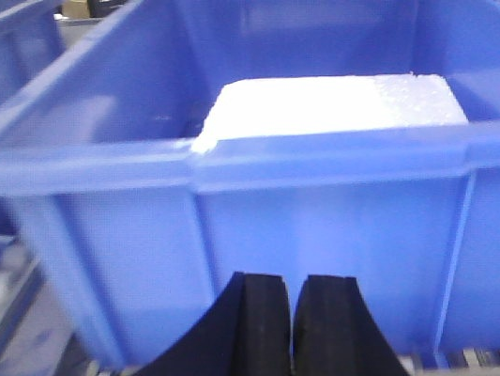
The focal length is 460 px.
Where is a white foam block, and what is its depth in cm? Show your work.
Location: (339, 103)
Opposite edges: (205, 119), (451, 90)
Size in the image = √((451 - 205)² + (119 - 90)²) = 248 px
True size ≈ 24.8 cm
Depth = focal length · true size / size in the image = 460 · 24.8 / 248 = 46.0 cm
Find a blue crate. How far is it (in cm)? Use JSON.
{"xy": [320, 227], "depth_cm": 24.4}
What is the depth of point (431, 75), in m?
0.506
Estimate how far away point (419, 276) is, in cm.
27.0
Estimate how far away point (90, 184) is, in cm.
21.4
